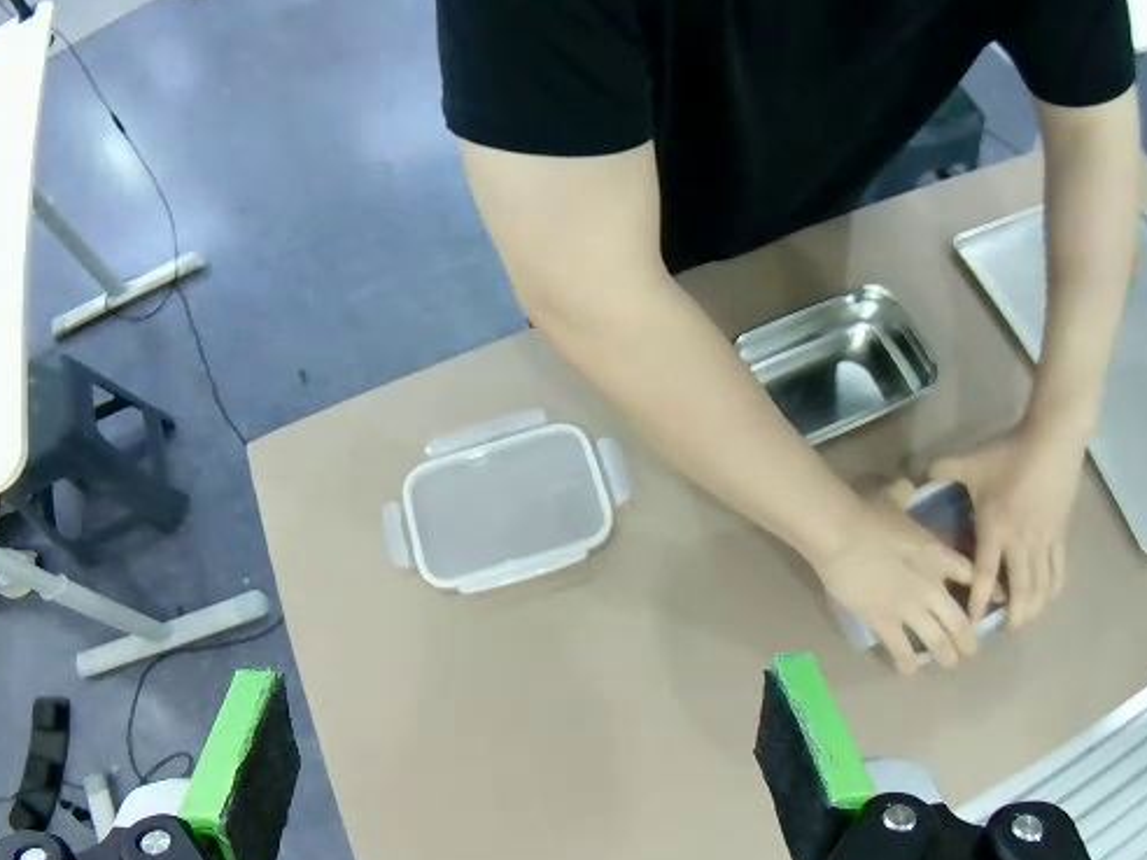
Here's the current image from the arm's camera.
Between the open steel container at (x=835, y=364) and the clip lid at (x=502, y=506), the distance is thirty-six centimetres.
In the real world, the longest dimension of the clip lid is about twenty-four centimetres.
